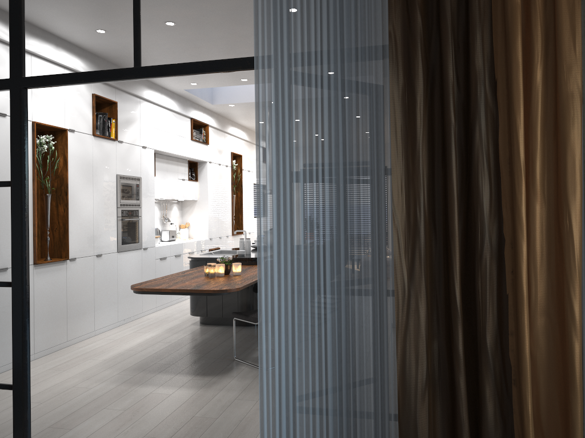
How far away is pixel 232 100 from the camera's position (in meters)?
8.84

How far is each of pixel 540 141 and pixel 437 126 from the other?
0.34m

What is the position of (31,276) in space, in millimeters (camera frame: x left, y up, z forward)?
(2595, -707, 5029)

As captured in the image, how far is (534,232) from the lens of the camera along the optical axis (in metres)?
1.71

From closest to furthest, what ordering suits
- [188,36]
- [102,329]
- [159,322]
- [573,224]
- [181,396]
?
[573,224], [188,36], [181,396], [102,329], [159,322]

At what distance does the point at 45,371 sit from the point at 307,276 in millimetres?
3809

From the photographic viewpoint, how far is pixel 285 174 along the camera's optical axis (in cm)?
200

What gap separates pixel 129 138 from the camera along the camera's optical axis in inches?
269

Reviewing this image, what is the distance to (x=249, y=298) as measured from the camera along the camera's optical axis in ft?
20.4

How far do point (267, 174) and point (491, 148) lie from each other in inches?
32.4

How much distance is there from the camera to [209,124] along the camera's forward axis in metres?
9.40

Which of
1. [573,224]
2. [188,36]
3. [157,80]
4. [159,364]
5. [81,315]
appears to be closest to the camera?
[573,224]

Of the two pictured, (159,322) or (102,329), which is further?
(159,322)

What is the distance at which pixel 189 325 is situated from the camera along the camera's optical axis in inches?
255

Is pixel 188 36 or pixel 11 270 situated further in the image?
pixel 11 270

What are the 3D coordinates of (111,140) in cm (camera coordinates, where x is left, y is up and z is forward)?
(229, 83, 640)

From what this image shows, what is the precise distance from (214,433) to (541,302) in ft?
7.89

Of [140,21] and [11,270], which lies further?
[11,270]

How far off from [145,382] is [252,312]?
1.19 m

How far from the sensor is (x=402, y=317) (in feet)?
5.61

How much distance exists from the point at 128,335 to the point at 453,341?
5086 millimetres

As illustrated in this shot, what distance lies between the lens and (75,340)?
567 centimetres

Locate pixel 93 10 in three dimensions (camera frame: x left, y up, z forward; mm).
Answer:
(974, 957, 2479)
